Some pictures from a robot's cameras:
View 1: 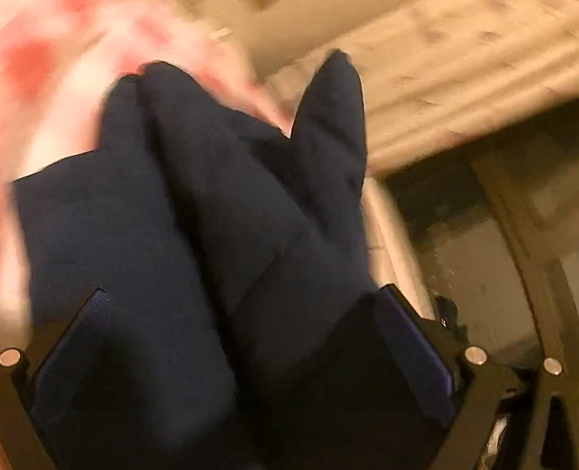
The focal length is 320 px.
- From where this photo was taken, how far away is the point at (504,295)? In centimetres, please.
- About 116.0 cm from the camera.
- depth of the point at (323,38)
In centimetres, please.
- I'd estimate 122.5 cm.
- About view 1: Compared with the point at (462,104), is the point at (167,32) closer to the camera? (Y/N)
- Y
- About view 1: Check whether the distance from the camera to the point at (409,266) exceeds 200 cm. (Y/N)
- N
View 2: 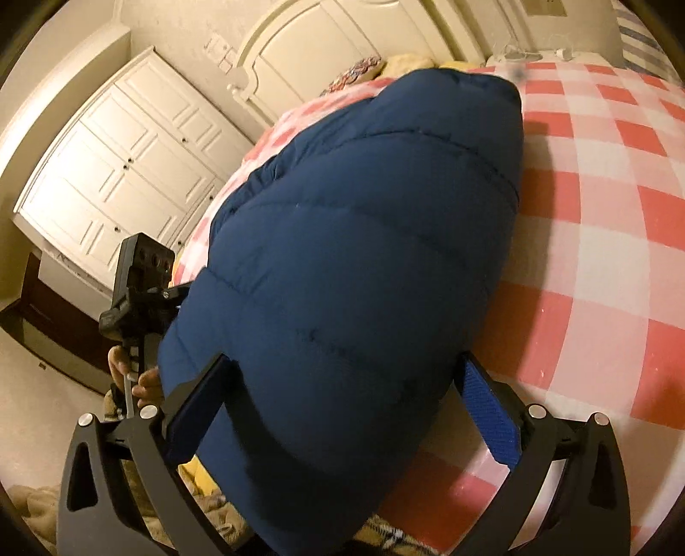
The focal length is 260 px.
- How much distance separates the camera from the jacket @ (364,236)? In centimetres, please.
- Estimated at 10.2 cm.
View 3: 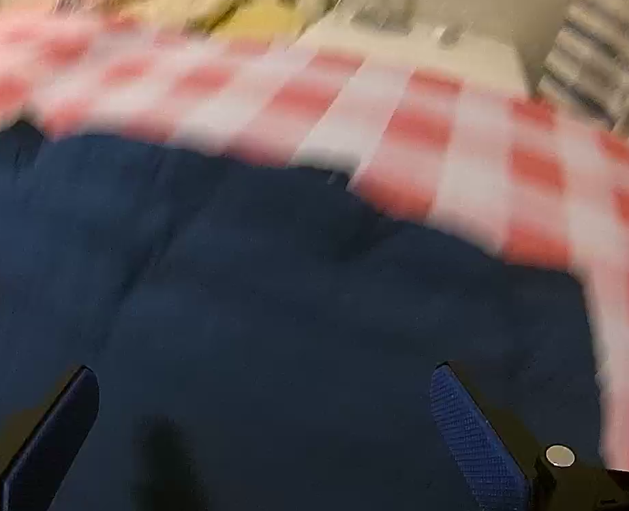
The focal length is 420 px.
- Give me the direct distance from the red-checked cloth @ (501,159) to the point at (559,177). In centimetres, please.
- Best guess: 5.9 cm.
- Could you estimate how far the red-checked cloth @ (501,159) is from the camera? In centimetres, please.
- It's roughly 34.4 cm from the lens.
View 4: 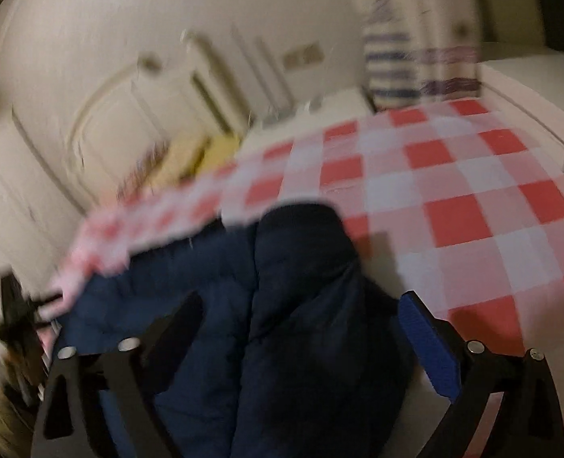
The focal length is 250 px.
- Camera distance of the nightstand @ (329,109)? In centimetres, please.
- The camera is 82.7 cm from the nightstand @ (329,109).
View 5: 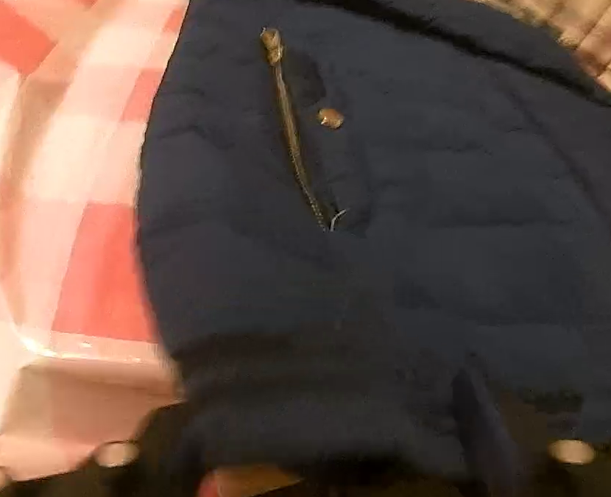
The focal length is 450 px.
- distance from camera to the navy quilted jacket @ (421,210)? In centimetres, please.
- It's 18.3 cm away.
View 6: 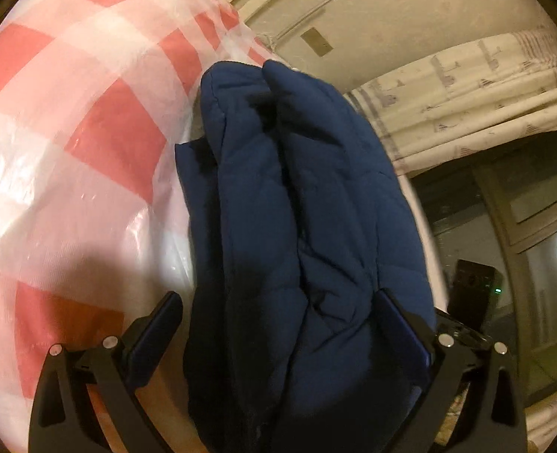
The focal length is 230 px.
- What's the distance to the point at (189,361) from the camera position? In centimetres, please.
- Around 10.4 cm.
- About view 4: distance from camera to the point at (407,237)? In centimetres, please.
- 20.4 cm.
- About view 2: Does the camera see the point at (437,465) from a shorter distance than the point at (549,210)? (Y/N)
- Y
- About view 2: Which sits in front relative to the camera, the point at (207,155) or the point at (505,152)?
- It looks like the point at (505,152) is nearer.
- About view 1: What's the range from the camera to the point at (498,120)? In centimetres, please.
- I'd estimate 77.7 cm.
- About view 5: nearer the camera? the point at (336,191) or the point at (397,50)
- The point at (336,191), by the look of it.
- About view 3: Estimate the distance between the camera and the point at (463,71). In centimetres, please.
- Roughly 78.6 cm from the viewpoint.
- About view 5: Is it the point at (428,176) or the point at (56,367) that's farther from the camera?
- Looks like the point at (428,176).
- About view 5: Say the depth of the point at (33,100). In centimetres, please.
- 17.4 cm.
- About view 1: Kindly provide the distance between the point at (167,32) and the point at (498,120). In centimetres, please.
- ~90.6 cm
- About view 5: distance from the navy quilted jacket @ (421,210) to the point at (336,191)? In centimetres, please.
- Approximately 3.7 cm.
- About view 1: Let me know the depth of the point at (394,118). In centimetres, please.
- 89.7 cm from the camera.
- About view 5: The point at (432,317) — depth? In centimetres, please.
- It's roughly 14.3 cm from the lens.
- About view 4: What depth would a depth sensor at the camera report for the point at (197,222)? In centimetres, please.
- The depth is 39.9 cm.
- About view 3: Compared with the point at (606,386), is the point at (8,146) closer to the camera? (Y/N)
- N
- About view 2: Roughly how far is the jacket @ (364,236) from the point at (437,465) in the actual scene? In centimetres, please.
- Looks like 12.8 cm.
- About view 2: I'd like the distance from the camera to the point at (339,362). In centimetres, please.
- Its depth is about 9.2 cm.
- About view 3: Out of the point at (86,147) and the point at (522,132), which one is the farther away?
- I think the point at (522,132).
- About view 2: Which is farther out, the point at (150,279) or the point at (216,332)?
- The point at (150,279) is further away.
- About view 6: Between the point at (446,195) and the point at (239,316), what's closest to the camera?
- The point at (239,316) is closest.
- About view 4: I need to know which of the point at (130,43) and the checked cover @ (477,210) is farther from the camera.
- The point at (130,43) is further away.
